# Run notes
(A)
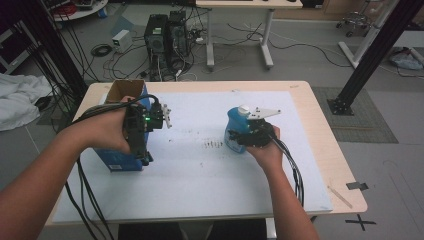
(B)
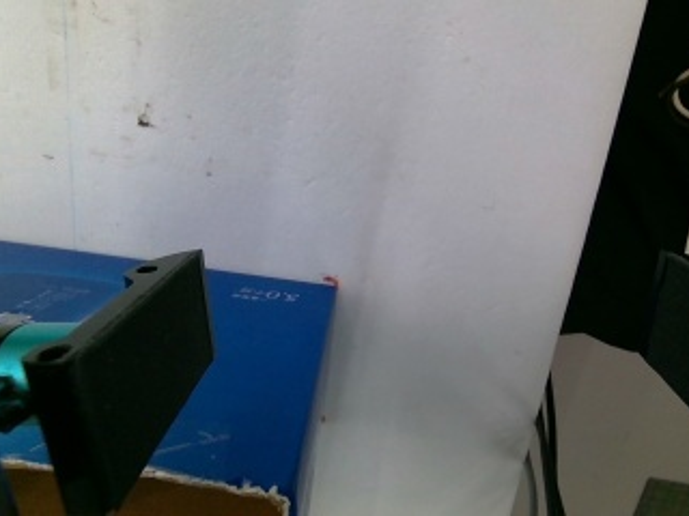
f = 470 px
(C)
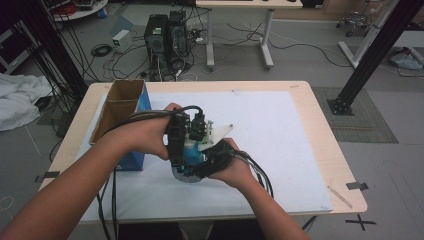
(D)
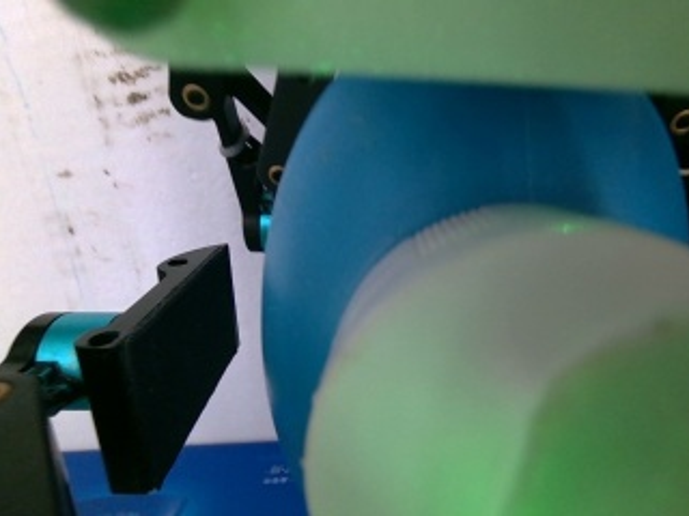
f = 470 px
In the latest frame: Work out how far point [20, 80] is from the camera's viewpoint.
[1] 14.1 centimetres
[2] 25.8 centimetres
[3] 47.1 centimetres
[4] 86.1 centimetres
2
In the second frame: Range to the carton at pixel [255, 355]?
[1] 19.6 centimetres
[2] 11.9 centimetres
1
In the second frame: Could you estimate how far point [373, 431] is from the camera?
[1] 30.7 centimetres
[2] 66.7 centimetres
1
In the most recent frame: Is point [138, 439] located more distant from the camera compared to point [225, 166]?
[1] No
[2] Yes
1
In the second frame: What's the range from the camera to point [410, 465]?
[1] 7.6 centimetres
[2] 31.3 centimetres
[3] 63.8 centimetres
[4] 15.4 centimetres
2
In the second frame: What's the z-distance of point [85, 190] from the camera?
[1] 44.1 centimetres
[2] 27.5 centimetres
2
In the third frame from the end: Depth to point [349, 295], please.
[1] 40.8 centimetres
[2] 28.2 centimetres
2
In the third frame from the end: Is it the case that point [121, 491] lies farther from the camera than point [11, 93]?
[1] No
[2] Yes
1
